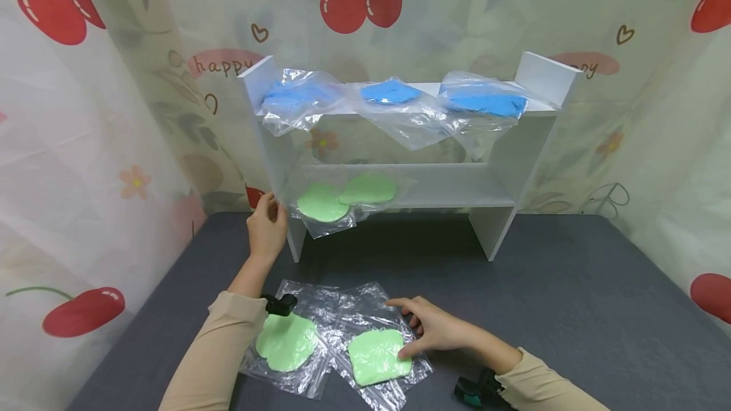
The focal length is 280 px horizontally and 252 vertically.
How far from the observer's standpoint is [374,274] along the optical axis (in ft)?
1.902

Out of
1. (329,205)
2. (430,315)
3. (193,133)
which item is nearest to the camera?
(430,315)

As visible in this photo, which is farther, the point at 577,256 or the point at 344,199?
the point at 577,256

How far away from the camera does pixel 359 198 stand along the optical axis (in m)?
0.480

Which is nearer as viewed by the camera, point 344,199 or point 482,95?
point 482,95

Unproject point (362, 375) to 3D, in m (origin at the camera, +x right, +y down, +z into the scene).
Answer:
(-0.004, 0.275, 0.415)

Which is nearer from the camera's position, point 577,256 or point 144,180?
point 144,180

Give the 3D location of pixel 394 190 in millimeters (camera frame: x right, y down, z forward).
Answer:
(53, -29, 499)

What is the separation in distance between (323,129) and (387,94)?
23.4 cm

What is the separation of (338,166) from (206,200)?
425 mm

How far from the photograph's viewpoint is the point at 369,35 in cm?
51.1

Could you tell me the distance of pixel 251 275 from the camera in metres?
0.401

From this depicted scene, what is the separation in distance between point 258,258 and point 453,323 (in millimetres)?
294

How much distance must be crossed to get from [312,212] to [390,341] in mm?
260

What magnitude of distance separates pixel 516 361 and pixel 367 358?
20.6cm

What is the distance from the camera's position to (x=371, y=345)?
0.451m

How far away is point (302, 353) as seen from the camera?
1.455ft

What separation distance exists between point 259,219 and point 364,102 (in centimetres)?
24.4

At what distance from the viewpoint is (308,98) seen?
361 mm

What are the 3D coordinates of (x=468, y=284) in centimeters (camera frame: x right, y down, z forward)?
(20.3, 17.0, 55.4)

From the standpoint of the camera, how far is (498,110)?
1.128ft

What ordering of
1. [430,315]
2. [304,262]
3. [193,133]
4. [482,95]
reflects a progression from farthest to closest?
[193,133], [304,262], [430,315], [482,95]

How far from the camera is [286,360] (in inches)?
17.15
